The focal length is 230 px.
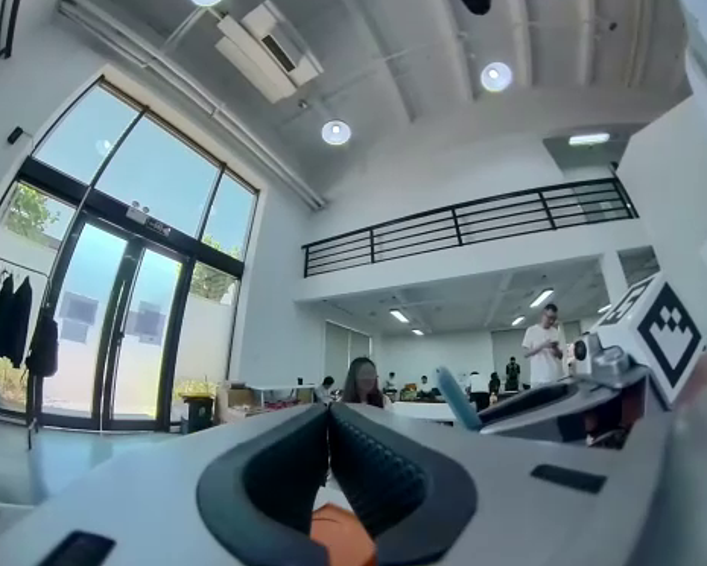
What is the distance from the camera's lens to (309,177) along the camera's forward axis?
531.0cm

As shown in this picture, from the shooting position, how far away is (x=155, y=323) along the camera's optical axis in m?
2.256

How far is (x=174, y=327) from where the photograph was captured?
8.034 feet

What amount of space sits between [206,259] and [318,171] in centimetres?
368.2

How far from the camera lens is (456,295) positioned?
4379 mm

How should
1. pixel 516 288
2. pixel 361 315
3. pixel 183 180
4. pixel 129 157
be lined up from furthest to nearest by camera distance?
pixel 361 315 → pixel 516 288 → pixel 183 180 → pixel 129 157

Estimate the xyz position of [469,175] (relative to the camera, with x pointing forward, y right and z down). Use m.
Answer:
(3.739, 2.071, -1.900)

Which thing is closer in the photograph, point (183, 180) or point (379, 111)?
point (183, 180)

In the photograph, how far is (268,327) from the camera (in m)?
3.678

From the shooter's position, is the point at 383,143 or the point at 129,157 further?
the point at 383,143

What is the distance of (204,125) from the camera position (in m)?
2.834

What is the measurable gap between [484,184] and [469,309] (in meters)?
2.929

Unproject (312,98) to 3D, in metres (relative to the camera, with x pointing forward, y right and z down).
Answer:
(3.775, -0.707, -3.627)

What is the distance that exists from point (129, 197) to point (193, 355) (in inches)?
91.45

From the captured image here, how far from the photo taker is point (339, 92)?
3.734 m

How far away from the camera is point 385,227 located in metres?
4.190

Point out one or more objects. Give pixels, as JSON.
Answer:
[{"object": "box", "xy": [350, 560]}]

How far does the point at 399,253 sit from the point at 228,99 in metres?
4.141
